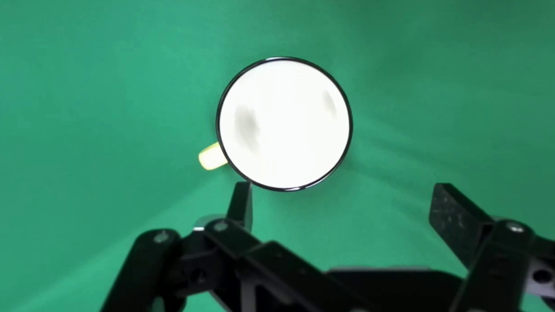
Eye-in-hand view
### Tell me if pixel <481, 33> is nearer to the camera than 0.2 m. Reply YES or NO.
NO

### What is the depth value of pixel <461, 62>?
0.299 m

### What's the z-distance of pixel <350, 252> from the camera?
0.351 m

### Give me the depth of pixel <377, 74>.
0.306 m

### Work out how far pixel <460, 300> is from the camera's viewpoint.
0.073 m

